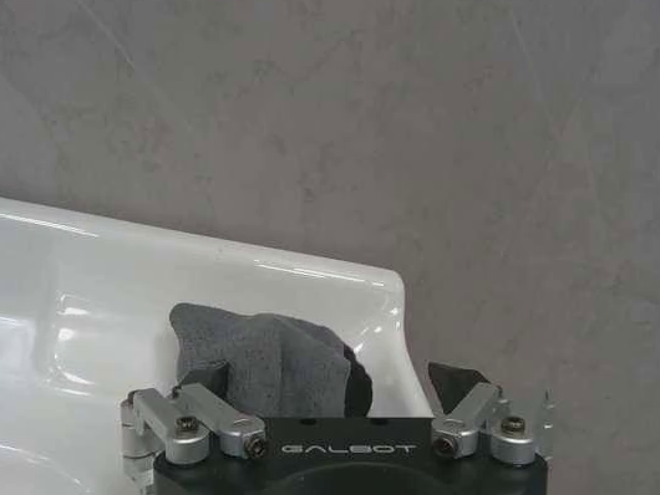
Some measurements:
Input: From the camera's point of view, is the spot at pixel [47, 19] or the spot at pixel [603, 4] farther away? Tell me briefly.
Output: The spot at pixel [603, 4] is further away.
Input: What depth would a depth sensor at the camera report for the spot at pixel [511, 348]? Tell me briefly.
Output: Roughly 16.1 inches from the viewpoint.
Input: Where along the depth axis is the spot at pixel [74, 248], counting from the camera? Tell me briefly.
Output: 11.0 inches from the camera.
